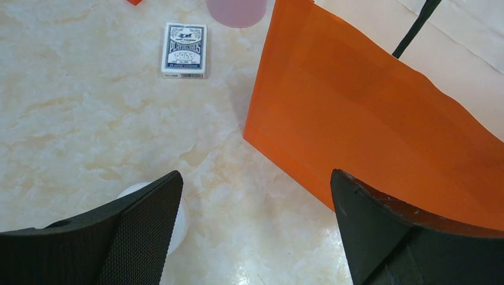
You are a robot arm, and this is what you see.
How much further along its pointing direction must the tool tip go to reach the level of the cup at x=236, y=13? No need to be exact. 0.35 metres
What's the left-right separation from the fingertips to the cup at x=236, y=13? No need to be exact. 0.03 metres to the left
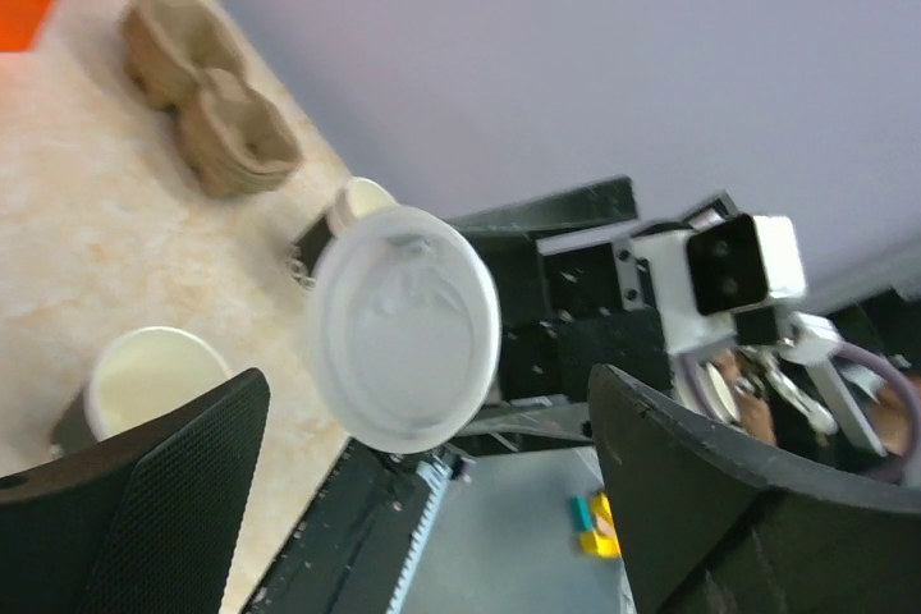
How much further along its pointing direction must the tool tip go to reach the level of the cup at x=160, y=365? No need to be exact. 0.12 metres
What's the left-right separation from the fingertips to the cup at x=160, y=365? No need to be exact. 0.17 metres to the left
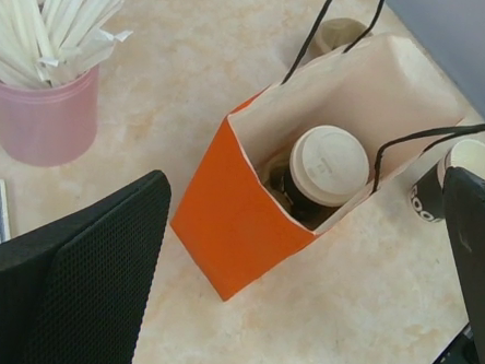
How much further along its pointing direction must the tool tip go to reach the level of the orange bag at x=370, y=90? No need to be exact. 0.27 metres
What's the left-right separation from the fingertips to the orange bag? No need to be exact. 0.07 metres to the right
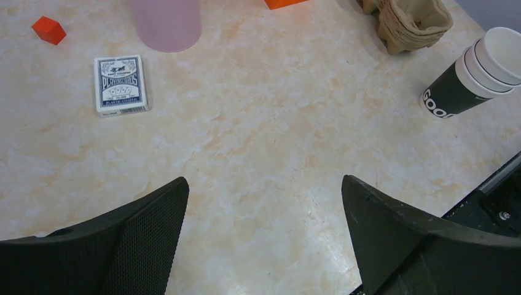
How much further along its pointing direction must the tool tip go to reach the level of the cup at x=167, y=18? No need to be exact. 0.30 metres
What's the left-right separation from the fingertips to the cup at x=167, y=18? No need to be exact. 0.14 metres to the left
